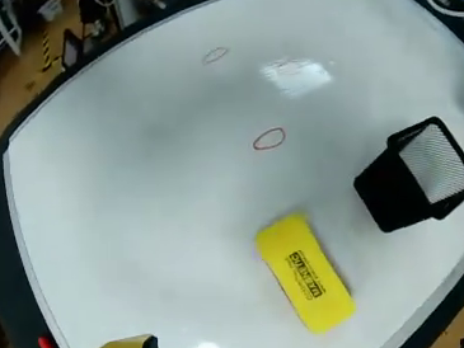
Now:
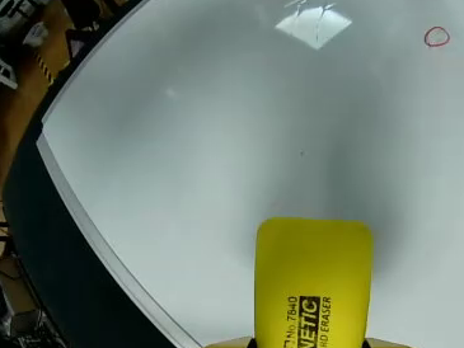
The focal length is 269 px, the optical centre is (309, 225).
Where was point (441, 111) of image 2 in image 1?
[235, 212]
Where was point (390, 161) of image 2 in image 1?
[178, 247]
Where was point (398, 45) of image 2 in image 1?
[226, 148]
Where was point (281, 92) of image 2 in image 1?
[129, 181]
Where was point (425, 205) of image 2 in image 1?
[195, 284]
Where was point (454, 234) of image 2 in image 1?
[215, 311]
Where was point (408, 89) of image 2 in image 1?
[213, 191]
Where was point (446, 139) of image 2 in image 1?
[230, 237]
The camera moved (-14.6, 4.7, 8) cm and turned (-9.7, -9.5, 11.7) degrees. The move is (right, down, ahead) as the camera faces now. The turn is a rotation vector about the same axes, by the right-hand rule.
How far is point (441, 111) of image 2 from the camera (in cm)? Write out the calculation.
In image 1: (235, 212)
Lens distortion: too large to triangulate
Estimated depth ~ 18.8 cm
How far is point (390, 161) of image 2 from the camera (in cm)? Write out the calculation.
In image 1: (178, 247)
Lens distortion: too large to triangulate
Estimated depth ~ 18.6 cm
